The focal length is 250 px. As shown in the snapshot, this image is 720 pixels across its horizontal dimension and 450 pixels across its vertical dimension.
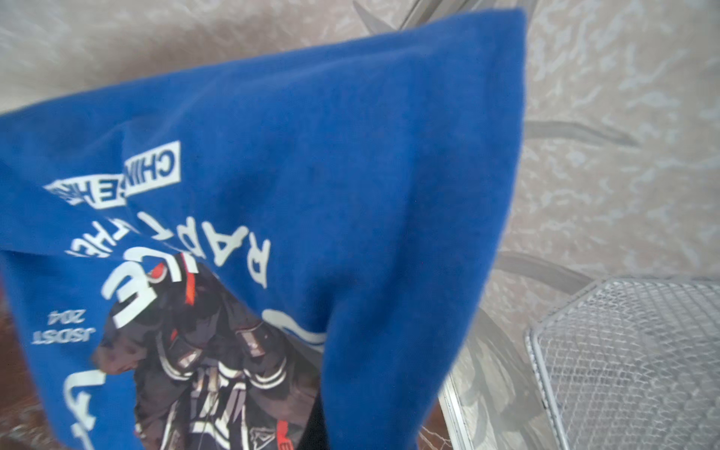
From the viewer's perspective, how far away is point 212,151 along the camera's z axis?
0.082 meters

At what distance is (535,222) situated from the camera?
9.65 inches

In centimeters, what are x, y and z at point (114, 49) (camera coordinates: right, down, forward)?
(-18.9, -13.2, 20.2)

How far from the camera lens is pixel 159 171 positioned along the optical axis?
9.3cm

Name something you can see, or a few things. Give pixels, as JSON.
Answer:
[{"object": "royal blue t-shirt", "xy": [351, 156]}]

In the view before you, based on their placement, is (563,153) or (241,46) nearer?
(563,153)

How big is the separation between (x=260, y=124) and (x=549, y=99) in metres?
0.248

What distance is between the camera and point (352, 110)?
6.1 centimetres

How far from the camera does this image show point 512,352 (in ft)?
0.991

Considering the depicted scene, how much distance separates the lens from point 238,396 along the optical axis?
0.149 m

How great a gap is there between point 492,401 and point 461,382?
0.171ft

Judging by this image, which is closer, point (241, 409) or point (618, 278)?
point (241, 409)

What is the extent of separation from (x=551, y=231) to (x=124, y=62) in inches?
15.76

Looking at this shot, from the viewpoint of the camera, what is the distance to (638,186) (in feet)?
0.587

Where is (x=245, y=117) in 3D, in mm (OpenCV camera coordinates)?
(-32, -30, 76)

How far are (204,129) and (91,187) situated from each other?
76 millimetres

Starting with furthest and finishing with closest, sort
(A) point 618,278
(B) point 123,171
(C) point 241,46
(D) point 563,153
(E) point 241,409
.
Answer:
1. (C) point 241,46
2. (D) point 563,153
3. (A) point 618,278
4. (E) point 241,409
5. (B) point 123,171

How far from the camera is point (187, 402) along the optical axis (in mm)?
149
